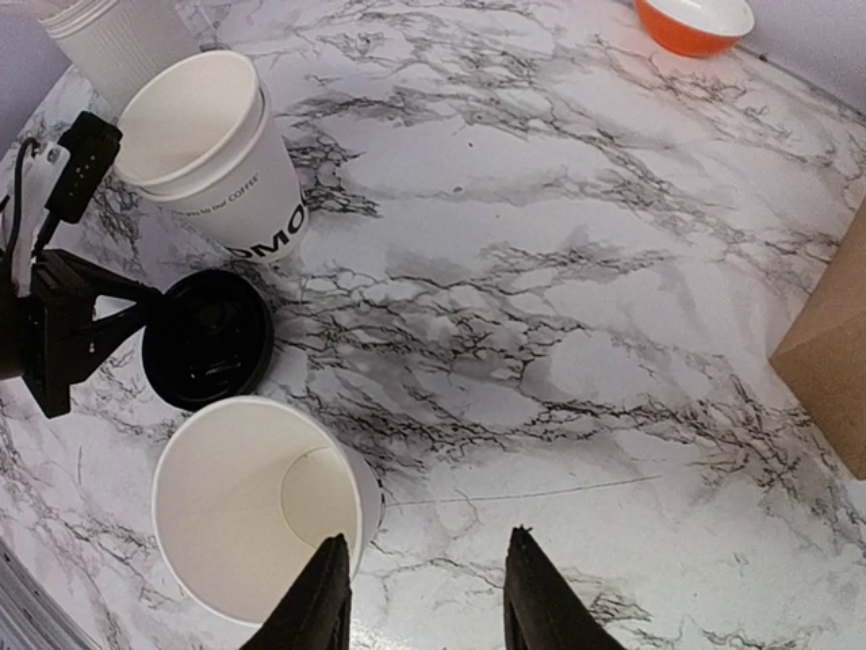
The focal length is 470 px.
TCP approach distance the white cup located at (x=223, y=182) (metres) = 0.15
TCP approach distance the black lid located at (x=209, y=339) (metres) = 0.18
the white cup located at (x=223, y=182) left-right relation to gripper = left
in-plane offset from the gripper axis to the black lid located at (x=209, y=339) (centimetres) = 14 to the left / 4 down
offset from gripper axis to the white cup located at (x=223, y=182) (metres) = 0.10 to the left / 0.06 up
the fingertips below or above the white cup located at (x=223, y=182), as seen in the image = below
